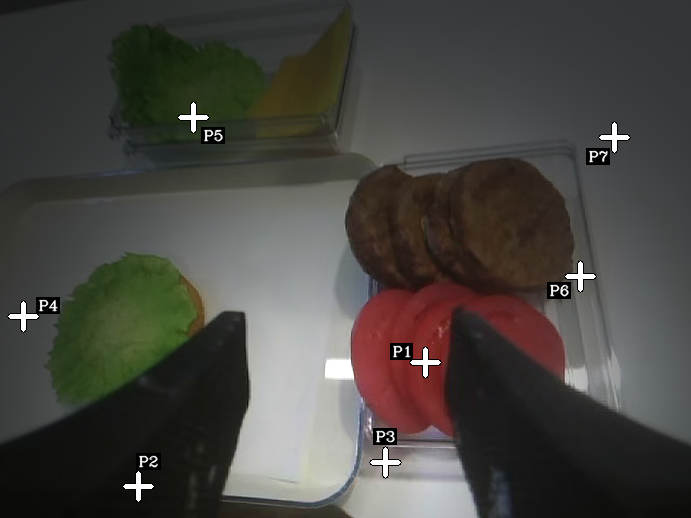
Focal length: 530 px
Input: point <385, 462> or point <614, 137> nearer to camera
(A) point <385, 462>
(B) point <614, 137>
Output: A
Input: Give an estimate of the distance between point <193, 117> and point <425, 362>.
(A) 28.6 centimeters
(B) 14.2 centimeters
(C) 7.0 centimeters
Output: A
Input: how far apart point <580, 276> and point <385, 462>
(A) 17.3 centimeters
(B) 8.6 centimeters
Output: A
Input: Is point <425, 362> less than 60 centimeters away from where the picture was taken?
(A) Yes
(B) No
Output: A
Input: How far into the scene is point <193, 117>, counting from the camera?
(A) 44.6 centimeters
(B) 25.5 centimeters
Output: A
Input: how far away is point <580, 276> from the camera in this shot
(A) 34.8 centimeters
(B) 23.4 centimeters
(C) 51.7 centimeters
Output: A
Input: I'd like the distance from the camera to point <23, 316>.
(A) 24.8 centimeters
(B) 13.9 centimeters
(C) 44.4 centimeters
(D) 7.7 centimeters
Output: C
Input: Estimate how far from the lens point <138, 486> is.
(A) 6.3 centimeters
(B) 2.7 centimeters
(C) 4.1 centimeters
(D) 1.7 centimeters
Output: A
